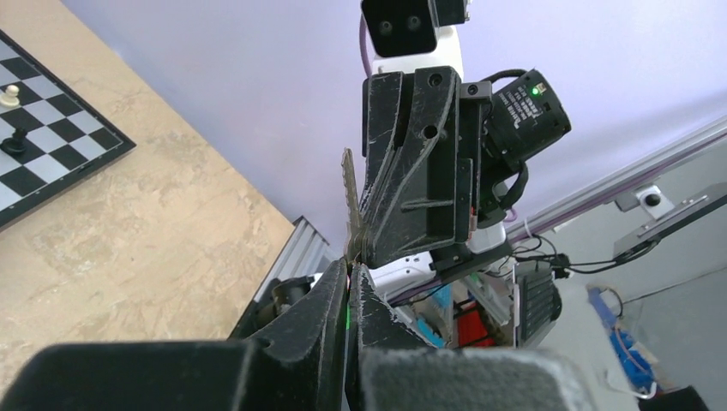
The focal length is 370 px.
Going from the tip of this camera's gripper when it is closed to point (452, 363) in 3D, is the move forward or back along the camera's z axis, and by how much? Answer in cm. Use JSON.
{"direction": "back", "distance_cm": 11.6}

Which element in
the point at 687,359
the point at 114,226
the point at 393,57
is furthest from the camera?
the point at 687,359

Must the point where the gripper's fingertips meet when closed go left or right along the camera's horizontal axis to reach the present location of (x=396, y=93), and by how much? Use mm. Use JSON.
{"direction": "right", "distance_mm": 24}

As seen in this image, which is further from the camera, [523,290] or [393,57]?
[523,290]

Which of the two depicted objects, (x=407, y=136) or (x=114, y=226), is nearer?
(x=407, y=136)

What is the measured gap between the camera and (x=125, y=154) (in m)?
0.634

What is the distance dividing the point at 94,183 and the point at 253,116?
0.325 m

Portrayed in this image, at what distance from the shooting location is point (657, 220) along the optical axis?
2.053 ft

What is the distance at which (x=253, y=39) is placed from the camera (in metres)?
0.706

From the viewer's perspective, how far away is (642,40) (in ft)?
1.927

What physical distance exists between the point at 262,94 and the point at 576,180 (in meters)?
0.652

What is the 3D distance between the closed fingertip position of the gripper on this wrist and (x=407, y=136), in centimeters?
8.5

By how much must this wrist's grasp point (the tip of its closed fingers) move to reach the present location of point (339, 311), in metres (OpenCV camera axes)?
(-0.001, 0.006, -0.041)

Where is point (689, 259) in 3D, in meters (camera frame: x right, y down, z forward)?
(2.213, 0.347, 2.513)

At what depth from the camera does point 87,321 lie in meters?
0.472

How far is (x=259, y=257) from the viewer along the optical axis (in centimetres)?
74.6

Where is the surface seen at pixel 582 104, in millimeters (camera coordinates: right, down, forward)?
(379, -185, 649)

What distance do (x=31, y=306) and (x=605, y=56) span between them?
89.9cm

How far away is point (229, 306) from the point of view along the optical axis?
0.637m

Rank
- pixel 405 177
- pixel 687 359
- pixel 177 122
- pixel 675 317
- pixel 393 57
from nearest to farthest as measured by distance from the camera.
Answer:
1. pixel 405 177
2. pixel 393 57
3. pixel 177 122
4. pixel 687 359
5. pixel 675 317

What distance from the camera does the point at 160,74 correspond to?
2.529 feet

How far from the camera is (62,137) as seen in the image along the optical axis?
0.545 metres

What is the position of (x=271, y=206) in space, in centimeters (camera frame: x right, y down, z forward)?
(-22.6, -0.5, 84.9)

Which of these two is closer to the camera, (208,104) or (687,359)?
(208,104)

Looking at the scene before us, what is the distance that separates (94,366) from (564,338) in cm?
312.4

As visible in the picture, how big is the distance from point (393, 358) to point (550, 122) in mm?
283

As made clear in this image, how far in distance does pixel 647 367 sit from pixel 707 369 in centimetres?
31.2
